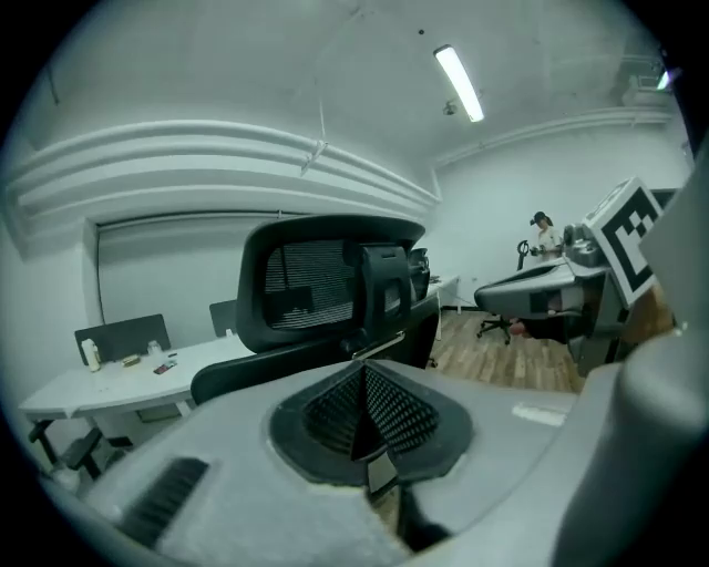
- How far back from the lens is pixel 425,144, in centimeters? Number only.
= 220.7
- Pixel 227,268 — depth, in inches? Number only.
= 46.7
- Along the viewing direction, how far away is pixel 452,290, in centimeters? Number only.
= 278.2
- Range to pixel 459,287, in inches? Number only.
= 106.5
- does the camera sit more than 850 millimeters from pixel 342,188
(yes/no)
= yes
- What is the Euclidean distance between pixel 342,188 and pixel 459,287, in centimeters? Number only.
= 248.9
